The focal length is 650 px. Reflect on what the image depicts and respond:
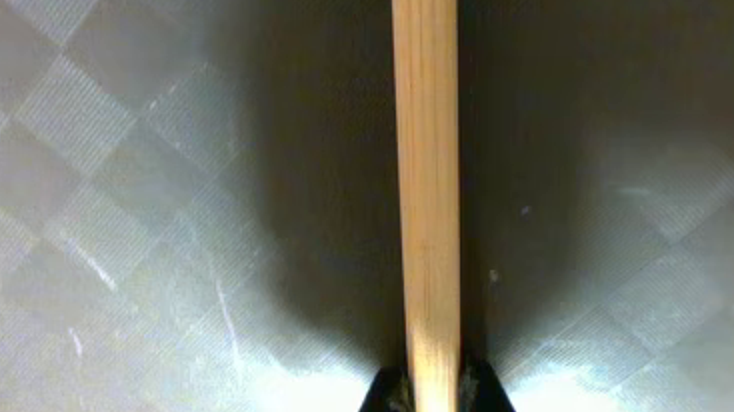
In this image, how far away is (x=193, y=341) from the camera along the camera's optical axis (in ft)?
0.338

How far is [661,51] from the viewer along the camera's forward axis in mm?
75

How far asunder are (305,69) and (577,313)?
1.99 inches

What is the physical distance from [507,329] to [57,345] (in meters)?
0.069

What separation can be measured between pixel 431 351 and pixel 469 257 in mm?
15

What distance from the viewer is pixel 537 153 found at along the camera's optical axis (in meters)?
0.083

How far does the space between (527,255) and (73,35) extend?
0.066m

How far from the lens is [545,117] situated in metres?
0.081

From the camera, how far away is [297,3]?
0.264 ft

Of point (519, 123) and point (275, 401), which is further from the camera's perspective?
point (275, 401)

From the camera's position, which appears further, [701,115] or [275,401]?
[275,401]

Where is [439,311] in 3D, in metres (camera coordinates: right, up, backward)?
(0.010, -0.015, -0.091)

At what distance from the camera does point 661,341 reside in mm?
90

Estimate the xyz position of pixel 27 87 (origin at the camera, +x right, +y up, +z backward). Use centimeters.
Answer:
(-4.5, 1.6, -9.1)

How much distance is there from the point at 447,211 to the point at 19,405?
7.9 centimetres

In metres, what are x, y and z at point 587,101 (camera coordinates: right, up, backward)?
(0.028, 0.013, -0.079)

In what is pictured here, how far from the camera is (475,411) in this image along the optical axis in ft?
0.269

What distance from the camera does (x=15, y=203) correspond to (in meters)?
0.098

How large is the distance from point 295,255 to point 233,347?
0.019 m

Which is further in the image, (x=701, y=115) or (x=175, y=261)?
(x=175, y=261)

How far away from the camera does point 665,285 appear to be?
0.087 meters
